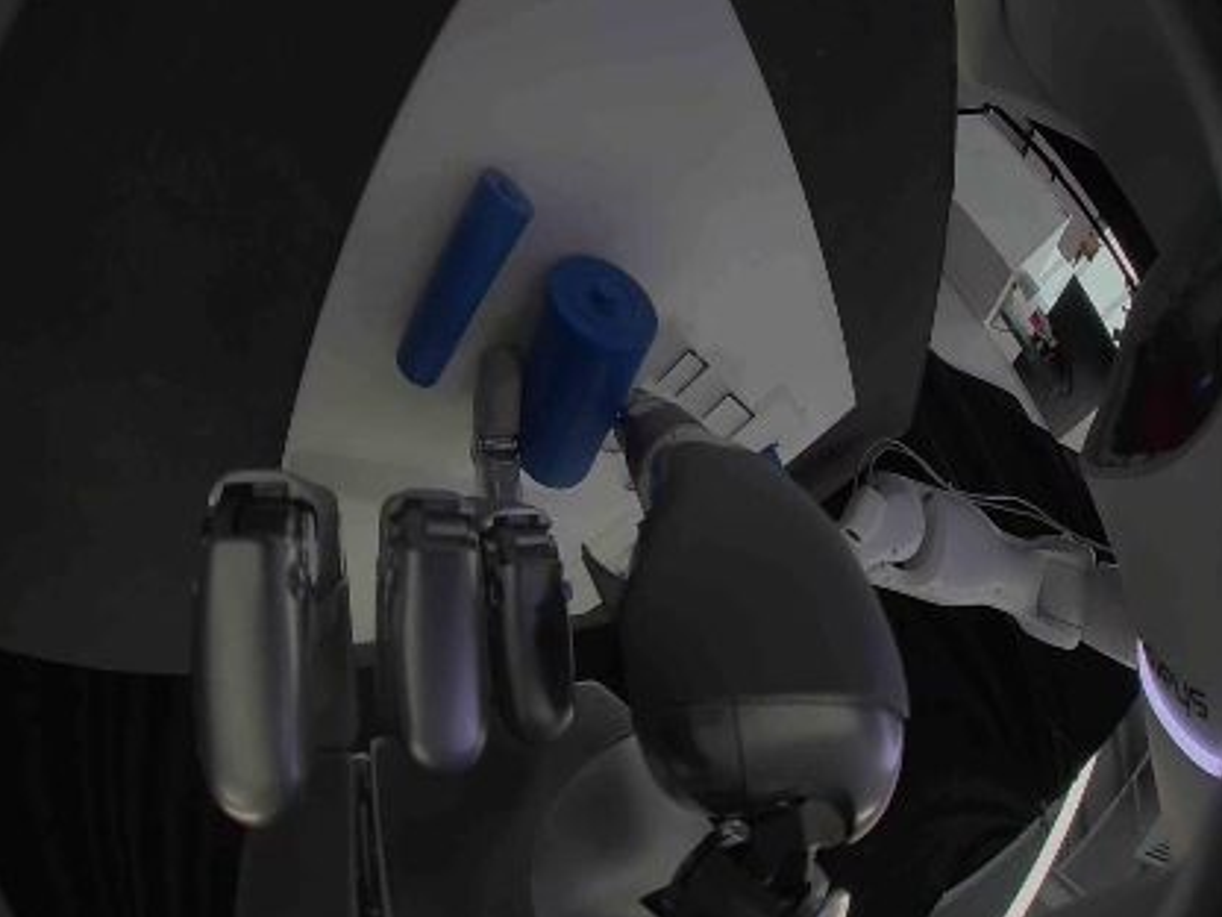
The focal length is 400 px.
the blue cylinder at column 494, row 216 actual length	50 mm
